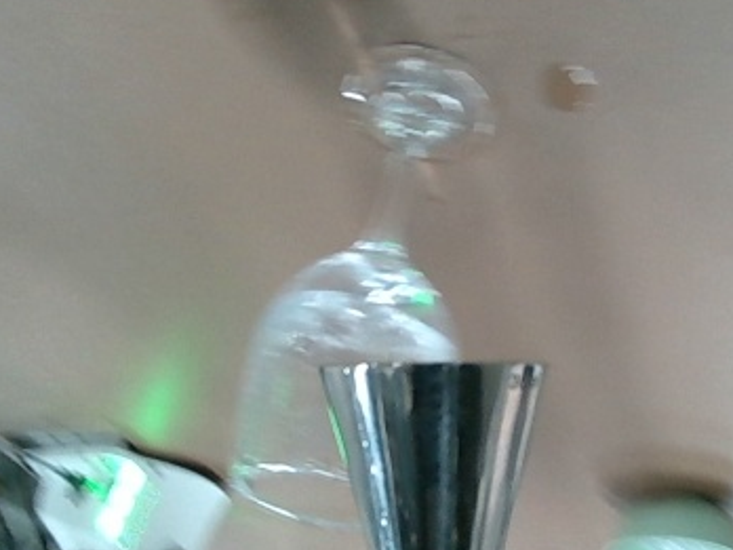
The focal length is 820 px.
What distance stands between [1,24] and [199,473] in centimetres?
60.7

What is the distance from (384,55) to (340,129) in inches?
2.22

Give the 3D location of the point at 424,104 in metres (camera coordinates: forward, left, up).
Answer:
(0.388, -0.028, 0.079)

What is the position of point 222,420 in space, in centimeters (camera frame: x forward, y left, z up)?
(78.6, 13.3, -13.8)

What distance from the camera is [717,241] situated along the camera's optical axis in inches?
16.57

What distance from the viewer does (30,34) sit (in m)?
0.416

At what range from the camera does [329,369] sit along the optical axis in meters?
0.141

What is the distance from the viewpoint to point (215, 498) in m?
0.941

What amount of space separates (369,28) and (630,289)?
0.223m

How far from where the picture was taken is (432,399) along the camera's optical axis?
13.0cm

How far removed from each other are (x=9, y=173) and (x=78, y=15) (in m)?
0.153

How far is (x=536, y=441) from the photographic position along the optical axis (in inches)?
26.87

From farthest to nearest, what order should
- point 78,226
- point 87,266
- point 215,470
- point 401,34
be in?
point 215,470 → point 87,266 → point 78,226 → point 401,34

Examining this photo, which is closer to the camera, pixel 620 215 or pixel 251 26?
pixel 251 26

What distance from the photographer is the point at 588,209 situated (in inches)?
16.72

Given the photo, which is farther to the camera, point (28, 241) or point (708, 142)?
point (28, 241)

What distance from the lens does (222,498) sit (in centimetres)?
95.2

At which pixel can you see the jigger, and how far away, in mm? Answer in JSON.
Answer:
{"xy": [432, 456], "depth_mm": 130}
